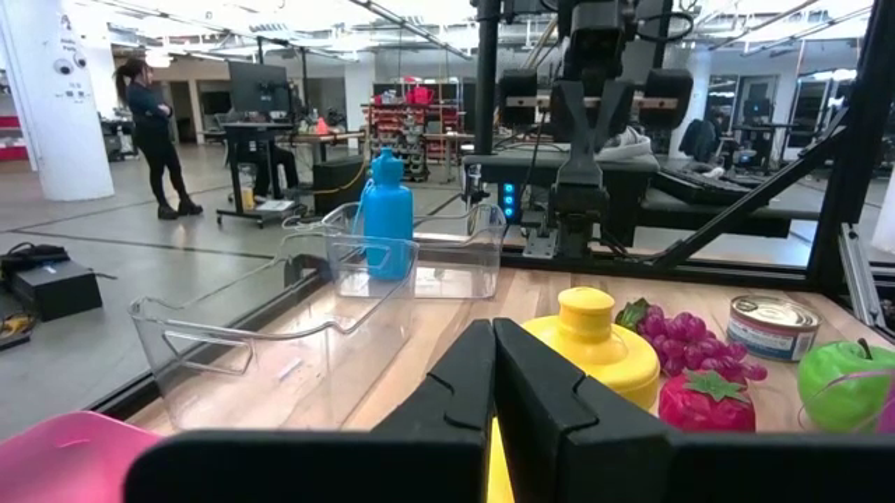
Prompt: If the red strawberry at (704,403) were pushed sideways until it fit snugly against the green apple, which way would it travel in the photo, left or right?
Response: right

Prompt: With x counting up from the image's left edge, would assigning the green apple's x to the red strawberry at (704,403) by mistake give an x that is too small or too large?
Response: too large

